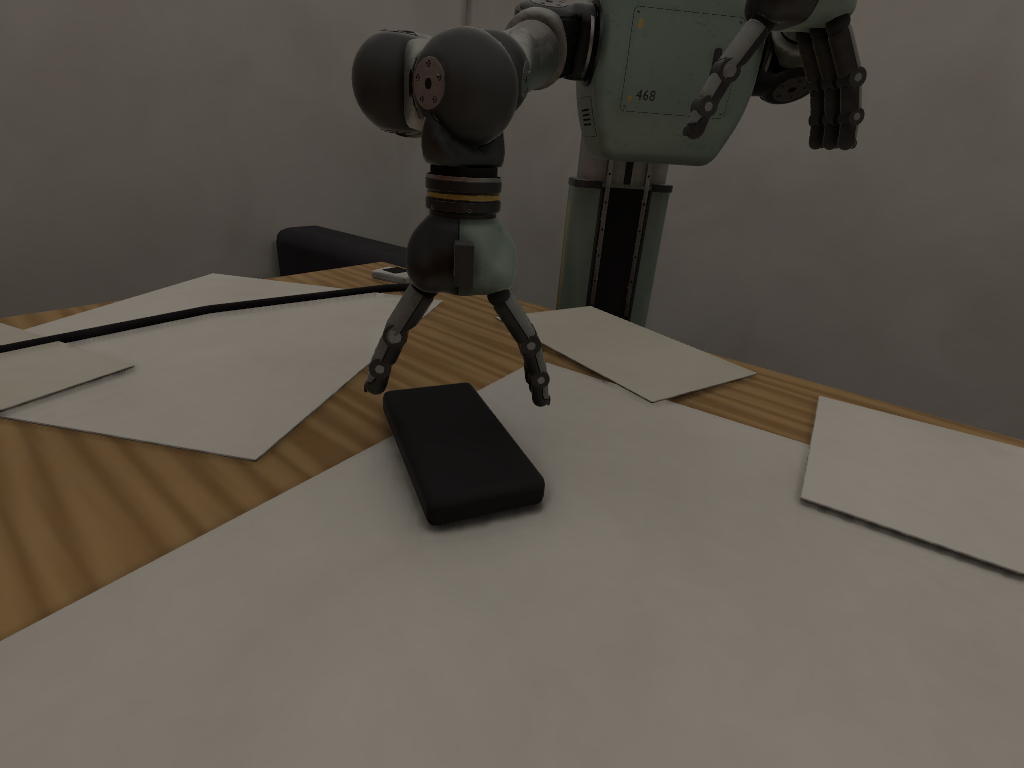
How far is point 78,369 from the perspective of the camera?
1.945 ft

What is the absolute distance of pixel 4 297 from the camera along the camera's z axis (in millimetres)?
1627

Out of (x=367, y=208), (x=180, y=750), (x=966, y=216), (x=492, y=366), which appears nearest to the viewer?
(x=180, y=750)

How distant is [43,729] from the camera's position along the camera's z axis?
248 mm

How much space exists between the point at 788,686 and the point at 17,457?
61.9 cm

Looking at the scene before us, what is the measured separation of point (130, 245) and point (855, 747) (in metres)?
2.31

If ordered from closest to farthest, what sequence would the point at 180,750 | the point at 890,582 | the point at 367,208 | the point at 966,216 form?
the point at 180,750
the point at 890,582
the point at 966,216
the point at 367,208

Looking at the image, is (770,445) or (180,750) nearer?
(180,750)

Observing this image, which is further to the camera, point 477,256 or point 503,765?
point 477,256

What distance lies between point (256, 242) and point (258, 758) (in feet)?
7.57

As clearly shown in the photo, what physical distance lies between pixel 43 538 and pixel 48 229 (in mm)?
1844

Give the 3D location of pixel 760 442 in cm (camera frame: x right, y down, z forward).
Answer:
(26.7, 6.3, 55.1)

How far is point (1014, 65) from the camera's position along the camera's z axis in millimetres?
1549

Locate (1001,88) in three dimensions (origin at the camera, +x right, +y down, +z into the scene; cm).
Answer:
(150.4, -90.8, 157.9)

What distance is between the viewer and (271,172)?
7.044 ft

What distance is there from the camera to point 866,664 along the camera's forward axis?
0.31m

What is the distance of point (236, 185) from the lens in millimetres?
2057

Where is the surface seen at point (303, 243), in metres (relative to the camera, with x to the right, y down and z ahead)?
(-0.830, -0.559, 2.044)

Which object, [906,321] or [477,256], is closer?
[477,256]

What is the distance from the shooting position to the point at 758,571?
37.7 cm

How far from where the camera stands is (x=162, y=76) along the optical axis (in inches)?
69.53

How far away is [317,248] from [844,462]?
1930 millimetres

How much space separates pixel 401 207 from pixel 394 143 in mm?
308
